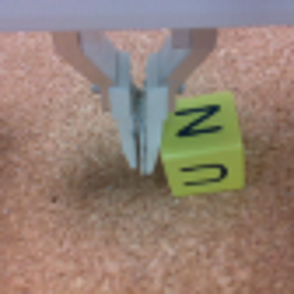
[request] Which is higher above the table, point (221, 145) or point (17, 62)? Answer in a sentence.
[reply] Point (221, 145) is higher.
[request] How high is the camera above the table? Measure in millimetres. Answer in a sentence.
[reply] The camera is at 160 mm.
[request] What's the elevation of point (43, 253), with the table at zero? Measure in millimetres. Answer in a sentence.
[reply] It's 0 mm up.
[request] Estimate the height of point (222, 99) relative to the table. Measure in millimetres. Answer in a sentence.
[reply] It's 37 mm up.
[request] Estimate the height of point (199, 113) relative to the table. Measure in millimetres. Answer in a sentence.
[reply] Its height is 36 mm.
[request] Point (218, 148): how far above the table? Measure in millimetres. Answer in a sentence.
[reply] Its height is 35 mm.
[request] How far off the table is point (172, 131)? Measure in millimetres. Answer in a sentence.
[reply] It's 34 mm up.
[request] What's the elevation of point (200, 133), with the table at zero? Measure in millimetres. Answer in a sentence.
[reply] It's 35 mm up.
